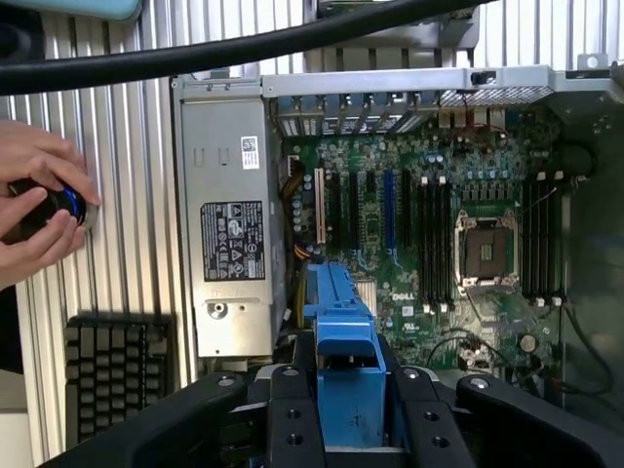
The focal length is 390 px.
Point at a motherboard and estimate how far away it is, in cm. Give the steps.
Position in the image: (441, 214)
Edges: (298, 257), (560, 234)
Apparent span = √((560 − 298)² + (257 − 234)²) = 263 px
True span ≈ 31.6 cm
Distance from the camera = focal length × true span ÷ apparent span = 390 × 31.6 ÷ 263 = 46.9 cm
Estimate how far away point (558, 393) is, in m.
0.468
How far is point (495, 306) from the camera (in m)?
0.469
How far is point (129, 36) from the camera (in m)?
0.460
